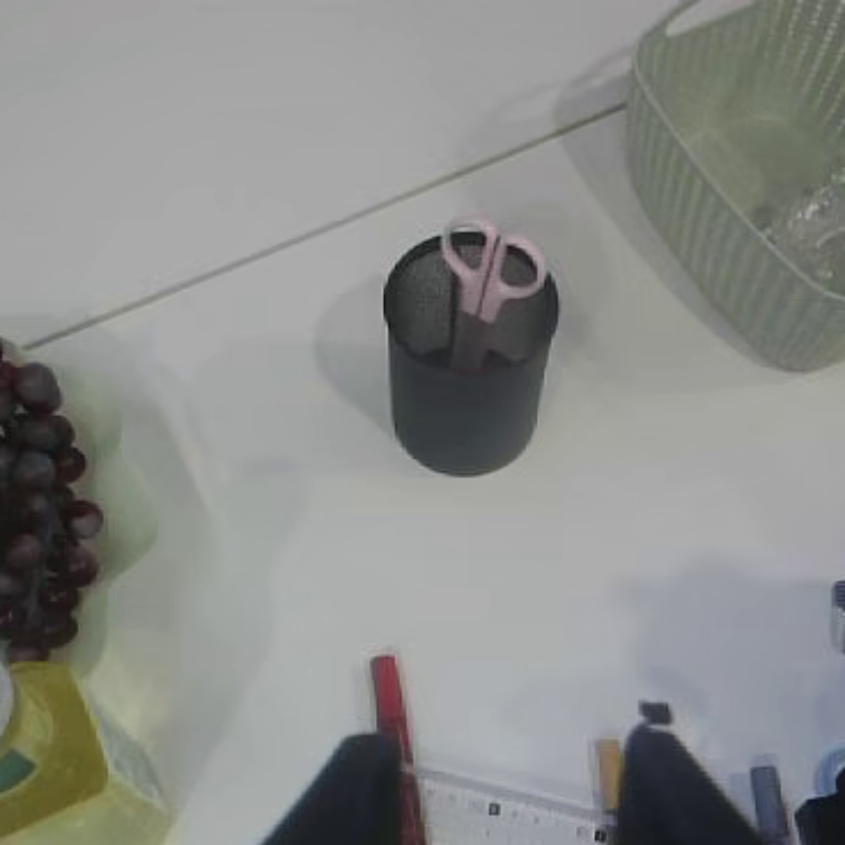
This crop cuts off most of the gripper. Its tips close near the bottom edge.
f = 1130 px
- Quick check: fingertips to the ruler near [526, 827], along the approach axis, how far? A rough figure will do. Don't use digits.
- thirty-four centimetres
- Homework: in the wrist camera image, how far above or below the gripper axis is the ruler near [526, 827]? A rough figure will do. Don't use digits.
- down twenty-five centimetres
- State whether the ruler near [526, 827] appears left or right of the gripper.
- right
